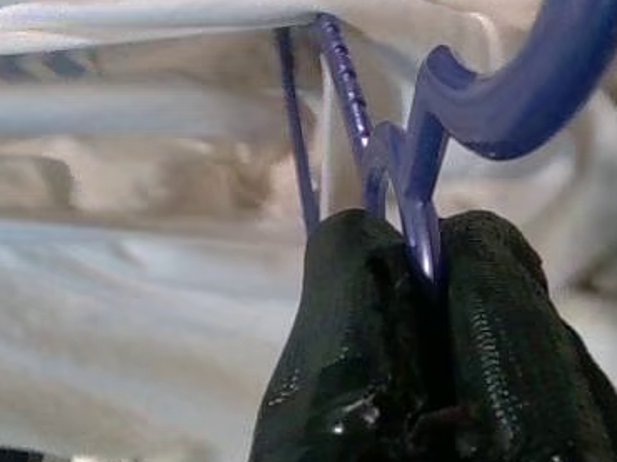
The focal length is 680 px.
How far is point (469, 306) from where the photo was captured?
0.236 ft

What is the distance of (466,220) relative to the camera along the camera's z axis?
8.3cm

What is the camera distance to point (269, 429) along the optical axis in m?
0.07

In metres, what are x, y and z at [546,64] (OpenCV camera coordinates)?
(0.019, -0.013, 0.051)

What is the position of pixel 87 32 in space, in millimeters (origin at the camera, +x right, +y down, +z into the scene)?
(-52, -47, 164)

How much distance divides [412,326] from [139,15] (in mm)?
115

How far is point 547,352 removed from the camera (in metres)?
0.07

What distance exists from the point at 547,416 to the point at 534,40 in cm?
3.2

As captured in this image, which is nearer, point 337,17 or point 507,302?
point 507,302

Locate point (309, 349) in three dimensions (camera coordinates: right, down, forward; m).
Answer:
(0.000, 0.012, 0.071)

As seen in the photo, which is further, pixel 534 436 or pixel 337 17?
pixel 337 17

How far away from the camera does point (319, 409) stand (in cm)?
6.4

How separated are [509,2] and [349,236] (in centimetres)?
14.3

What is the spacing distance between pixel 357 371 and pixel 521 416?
0.60 inches

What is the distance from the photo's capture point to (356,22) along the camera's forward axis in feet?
0.49

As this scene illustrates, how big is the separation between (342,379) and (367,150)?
2.52 inches

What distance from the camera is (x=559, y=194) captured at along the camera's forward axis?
0.20 metres

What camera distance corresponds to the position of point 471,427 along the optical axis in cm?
6.3

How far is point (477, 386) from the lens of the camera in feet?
0.21

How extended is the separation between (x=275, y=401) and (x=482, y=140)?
3.2 cm
